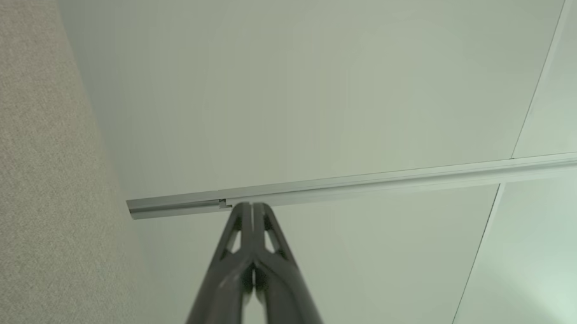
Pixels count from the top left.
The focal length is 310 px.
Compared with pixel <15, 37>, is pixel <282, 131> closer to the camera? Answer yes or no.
no
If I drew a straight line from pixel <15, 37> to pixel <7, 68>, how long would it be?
around 1.2 inches
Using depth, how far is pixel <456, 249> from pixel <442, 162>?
around 11.2 inches
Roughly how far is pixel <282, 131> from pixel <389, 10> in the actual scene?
around 11.4 inches
